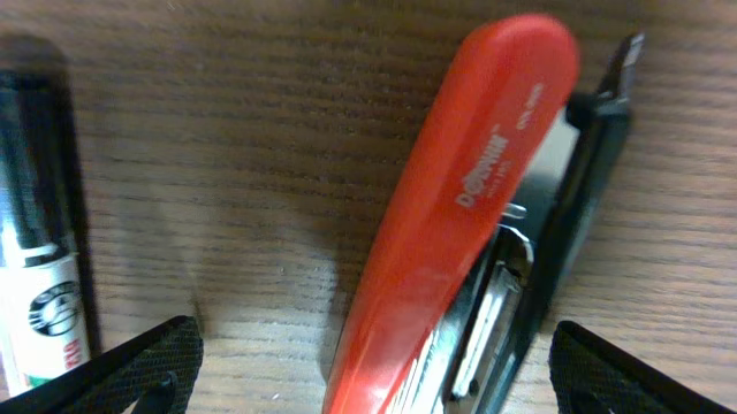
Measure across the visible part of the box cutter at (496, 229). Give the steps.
Physical size ≈ 3.8 cm
Edge pixels: (397, 186), (571, 262)
Apparent size = √((571 − 397)² + (262 − 186)²) = 190 px
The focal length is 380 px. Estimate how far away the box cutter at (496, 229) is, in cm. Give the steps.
Depth = focal length × physical size / apparent size = 380 × 3.8 / 190 = 7.6 cm
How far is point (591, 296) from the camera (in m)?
0.097
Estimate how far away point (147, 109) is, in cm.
7.9
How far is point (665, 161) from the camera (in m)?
0.085
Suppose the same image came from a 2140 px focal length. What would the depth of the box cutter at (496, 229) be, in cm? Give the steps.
Depth = focal length × physical size / apparent size = 2140 × 3.8 / 190 = 42.8 cm
